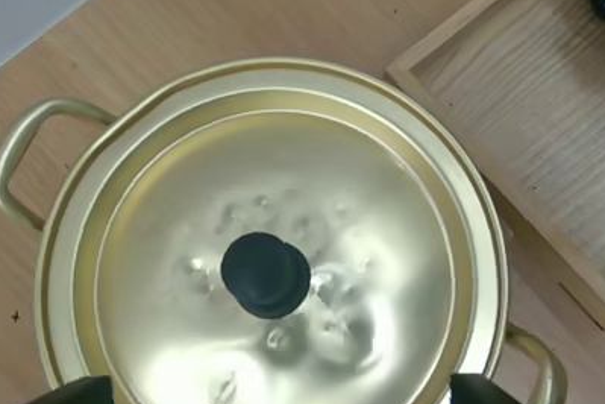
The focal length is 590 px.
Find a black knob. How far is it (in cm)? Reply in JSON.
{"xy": [264, 269], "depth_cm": 18.8}
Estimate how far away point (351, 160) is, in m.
0.225
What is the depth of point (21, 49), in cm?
31.9
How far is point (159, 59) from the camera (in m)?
0.315
